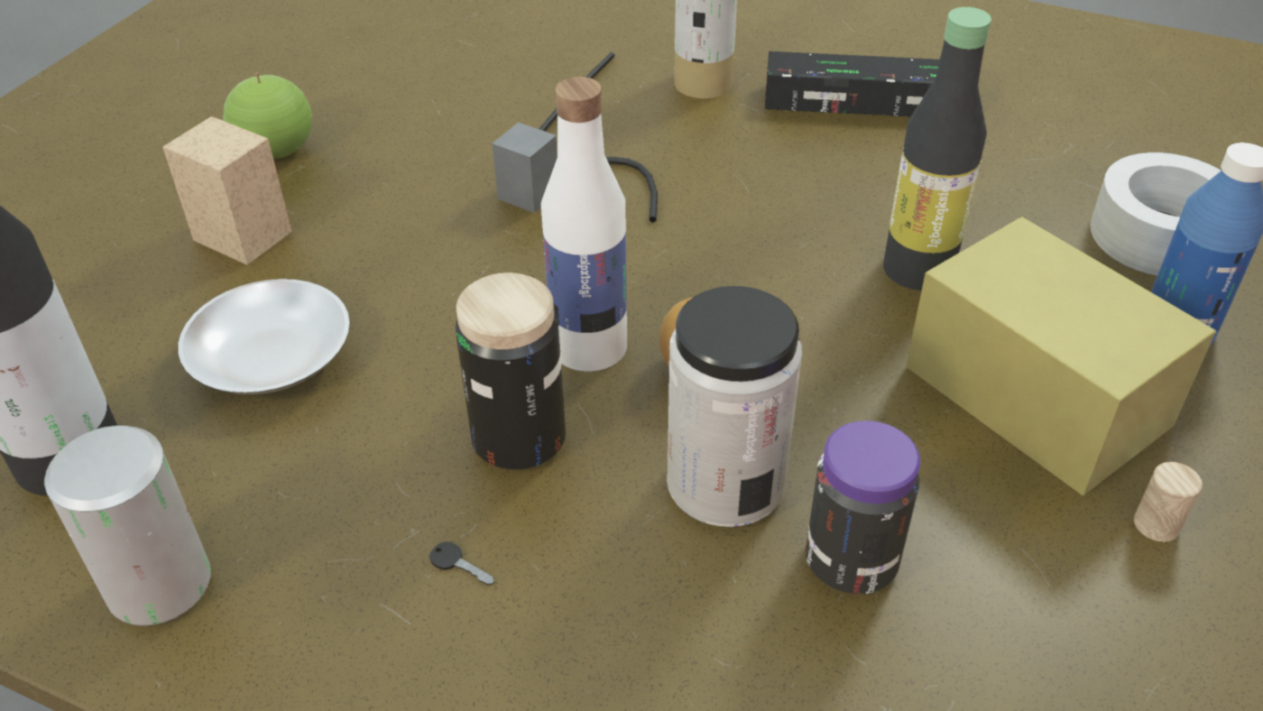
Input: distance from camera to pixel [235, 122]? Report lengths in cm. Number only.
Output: 109.0
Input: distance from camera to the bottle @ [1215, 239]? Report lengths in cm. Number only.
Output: 86.4
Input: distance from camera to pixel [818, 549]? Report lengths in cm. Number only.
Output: 75.7
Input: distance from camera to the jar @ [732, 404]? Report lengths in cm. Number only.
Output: 72.4
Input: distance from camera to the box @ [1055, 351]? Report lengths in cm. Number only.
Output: 79.6
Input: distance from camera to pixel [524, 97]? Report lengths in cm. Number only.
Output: 121.5
